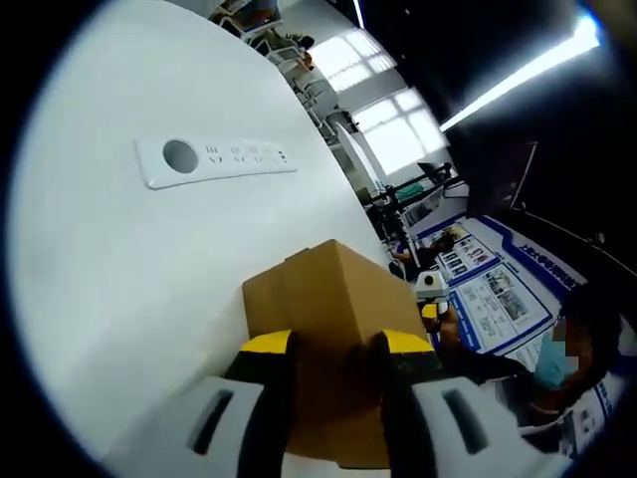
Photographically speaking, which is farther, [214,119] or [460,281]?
[460,281]

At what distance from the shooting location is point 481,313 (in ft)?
6.029

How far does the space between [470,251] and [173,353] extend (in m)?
3.979

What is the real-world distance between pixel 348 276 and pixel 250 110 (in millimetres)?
398

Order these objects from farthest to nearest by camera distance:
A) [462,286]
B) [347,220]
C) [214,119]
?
1. [462,286]
2. [347,220]
3. [214,119]

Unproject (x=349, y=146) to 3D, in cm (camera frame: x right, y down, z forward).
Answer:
(18.5, -105.0, 211.6)

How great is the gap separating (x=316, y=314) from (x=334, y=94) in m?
3.032

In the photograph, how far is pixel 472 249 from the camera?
10.350 feet

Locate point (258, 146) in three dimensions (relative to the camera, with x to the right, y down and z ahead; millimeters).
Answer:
(-128, -163, 313)

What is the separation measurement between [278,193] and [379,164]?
5191 millimetres

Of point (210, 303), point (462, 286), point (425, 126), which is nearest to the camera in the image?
point (210, 303)

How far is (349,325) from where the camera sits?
4.23 inches

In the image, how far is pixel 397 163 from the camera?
485.7 centimetres

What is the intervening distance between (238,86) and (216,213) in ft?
1.138

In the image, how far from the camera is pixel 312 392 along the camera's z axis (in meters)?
0.102

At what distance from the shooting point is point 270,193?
29.7 cm

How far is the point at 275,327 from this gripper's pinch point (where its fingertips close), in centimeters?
3.8

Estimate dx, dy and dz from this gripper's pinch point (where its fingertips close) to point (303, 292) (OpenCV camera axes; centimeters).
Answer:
(-1.6, -1.9, 0.3)

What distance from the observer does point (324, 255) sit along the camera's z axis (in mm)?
128

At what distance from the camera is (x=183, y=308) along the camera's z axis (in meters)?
0.121

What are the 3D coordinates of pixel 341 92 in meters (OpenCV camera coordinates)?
(0.235, -3.997, 4.484)

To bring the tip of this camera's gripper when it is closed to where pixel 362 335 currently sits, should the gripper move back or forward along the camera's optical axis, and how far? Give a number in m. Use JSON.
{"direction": "back", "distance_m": 0.020}

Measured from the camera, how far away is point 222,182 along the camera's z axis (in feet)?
0.692

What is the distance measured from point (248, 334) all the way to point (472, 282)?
10.112 ft

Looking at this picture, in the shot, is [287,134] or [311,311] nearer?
[311,311]

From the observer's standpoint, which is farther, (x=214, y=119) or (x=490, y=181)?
(x=490, y=181)

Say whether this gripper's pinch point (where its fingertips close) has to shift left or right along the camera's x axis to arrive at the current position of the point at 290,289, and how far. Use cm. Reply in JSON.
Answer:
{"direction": "left", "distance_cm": 2.6}
